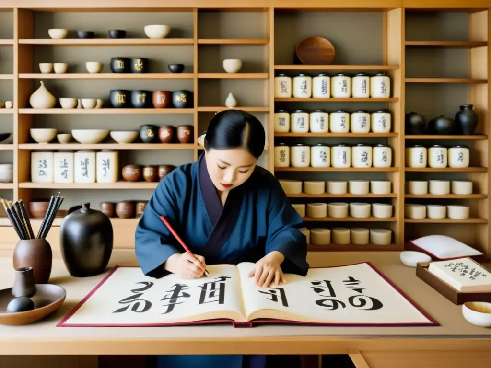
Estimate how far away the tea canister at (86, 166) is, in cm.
363.1
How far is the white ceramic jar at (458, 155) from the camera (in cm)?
358.8
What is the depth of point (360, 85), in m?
3.590
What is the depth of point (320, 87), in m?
3.564
